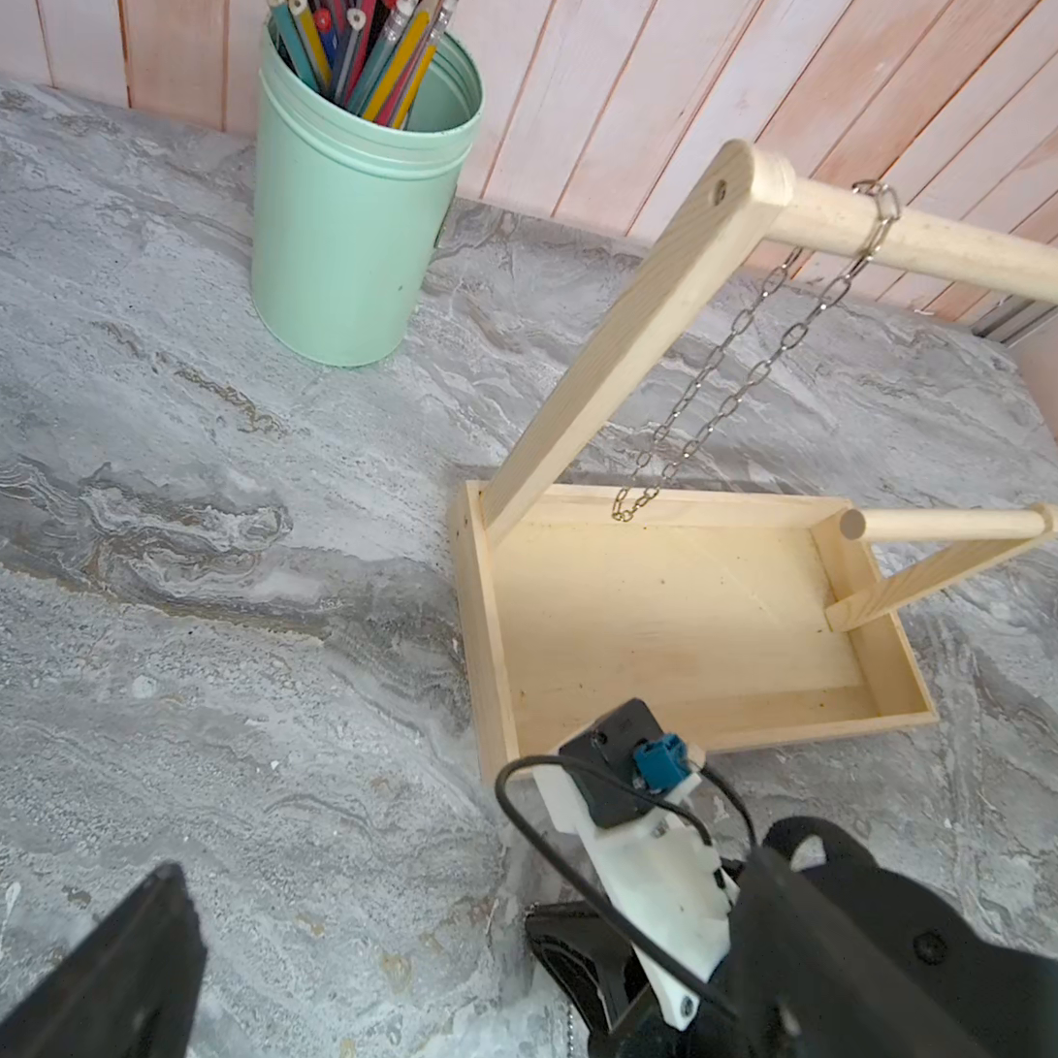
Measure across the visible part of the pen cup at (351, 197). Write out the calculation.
Actual size ≈ 10.4 cm
Opposite edges: (255, 194), (450, 202)
Apparent size = √((450 - 255)² + (202 - 194)²) = 195 px
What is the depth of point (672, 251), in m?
0.209
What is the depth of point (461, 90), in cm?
34.4
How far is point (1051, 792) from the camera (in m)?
0.464
